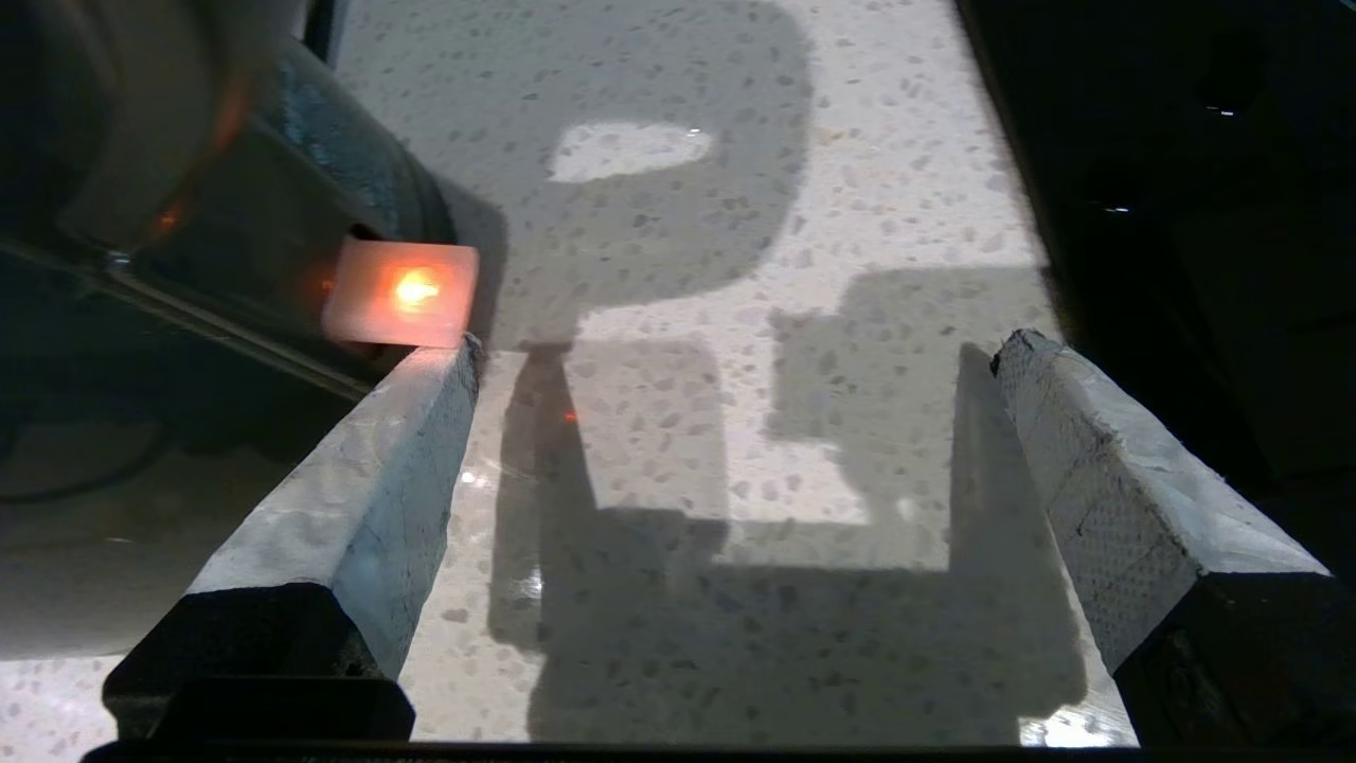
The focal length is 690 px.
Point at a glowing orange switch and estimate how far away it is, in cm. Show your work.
Position in the image: (403, 293)
Endpoints: (334, 288), (472, 298)
Size in the image = √((472 − 334)² + (298 − 288)²) = 138 px
True size ≈ 2.2 cm
Distance from the camera = focal length × true size ÷ size in the image = 690 × 2.2 ÷ 138 = 11.0 cm
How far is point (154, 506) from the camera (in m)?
0.103
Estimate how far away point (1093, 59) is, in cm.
14.7
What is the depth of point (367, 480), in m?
0.087
